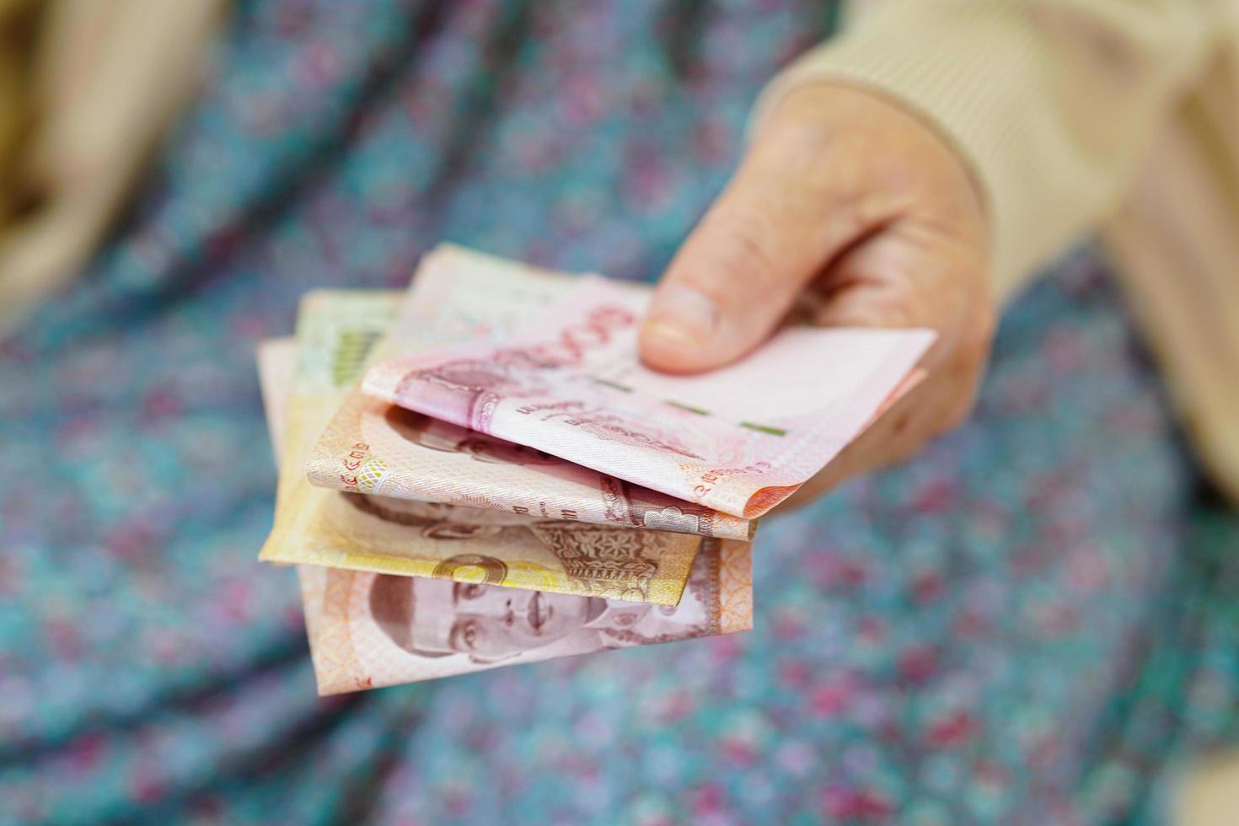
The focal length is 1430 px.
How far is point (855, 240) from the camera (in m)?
0.317
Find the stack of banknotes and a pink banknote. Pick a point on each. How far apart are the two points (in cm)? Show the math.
Stack of banknotes: at (535, 469), depth ≈ 24.6 cm
Pink banknote: at (661, 411), depth ≈ 26.9 cm
Difference across the image ≈ 2.4 cm
Depth difference = 26.9 − 24.6 = 2.3 cm
Distance = √(difference across the image² + depth difference²) = √(2.4² + 2.3²) = 3.3 cm
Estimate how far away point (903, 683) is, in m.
0.350
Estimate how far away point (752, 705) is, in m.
0.336
